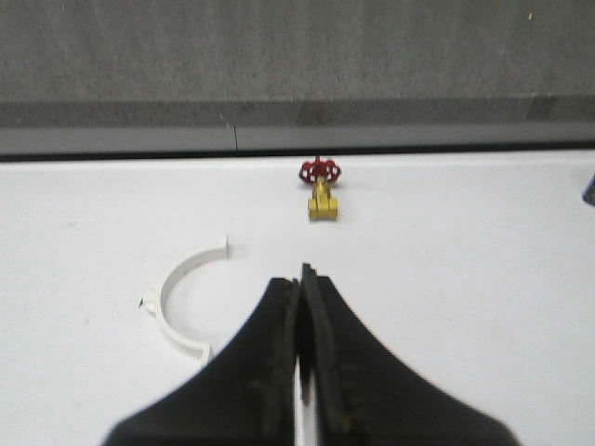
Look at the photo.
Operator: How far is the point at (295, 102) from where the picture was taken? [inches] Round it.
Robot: The point at (295, 102) sits about 22 inches away.
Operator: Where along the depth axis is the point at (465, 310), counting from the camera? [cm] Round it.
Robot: 45 centimetres.
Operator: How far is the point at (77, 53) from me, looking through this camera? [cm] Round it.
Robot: Somewhere near 58 centimetres.
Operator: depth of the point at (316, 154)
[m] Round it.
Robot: The point at (316, 154) sits about 0.63 metres away.
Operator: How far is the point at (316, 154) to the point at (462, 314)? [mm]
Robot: About 291 millimetres.
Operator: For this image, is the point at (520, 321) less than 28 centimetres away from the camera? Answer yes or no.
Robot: No.
